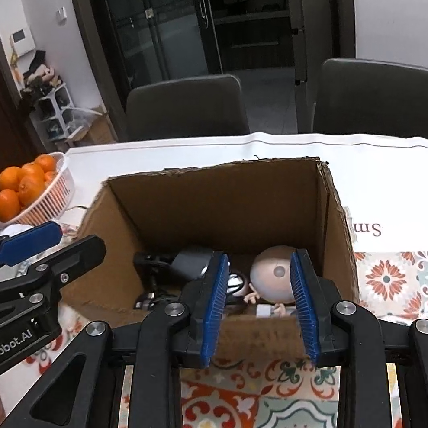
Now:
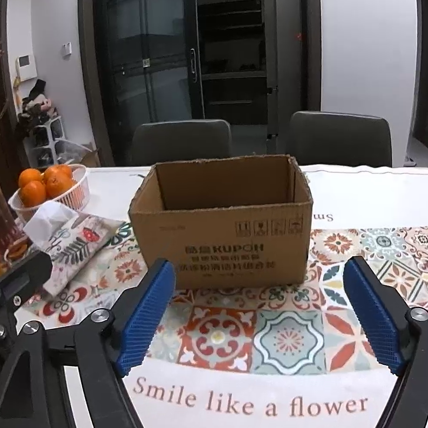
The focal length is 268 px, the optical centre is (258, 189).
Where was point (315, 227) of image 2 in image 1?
[356, 249]
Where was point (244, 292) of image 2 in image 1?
[245, 366]
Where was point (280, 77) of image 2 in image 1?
[306, 16]
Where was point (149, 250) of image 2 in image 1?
hidden
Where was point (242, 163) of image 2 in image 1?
[238, 172]
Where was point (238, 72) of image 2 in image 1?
[260, 13]
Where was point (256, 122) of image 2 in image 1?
[283, 64]
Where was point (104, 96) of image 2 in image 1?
[109, 55]
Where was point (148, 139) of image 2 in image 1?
[142, 106]
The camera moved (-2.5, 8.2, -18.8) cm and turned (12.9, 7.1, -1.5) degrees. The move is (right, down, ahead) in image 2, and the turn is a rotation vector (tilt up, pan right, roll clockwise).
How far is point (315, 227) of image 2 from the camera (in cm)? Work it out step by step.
In image 1: (356, 249)
Lens distortion: too large to triangulate
Depth by eye ≈ 50.5 cm
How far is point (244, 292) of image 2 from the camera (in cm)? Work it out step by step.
In image 1: (245, 366)
Lens distortion: too large to triangulate
Depth by eye ≈ 37.7 cm
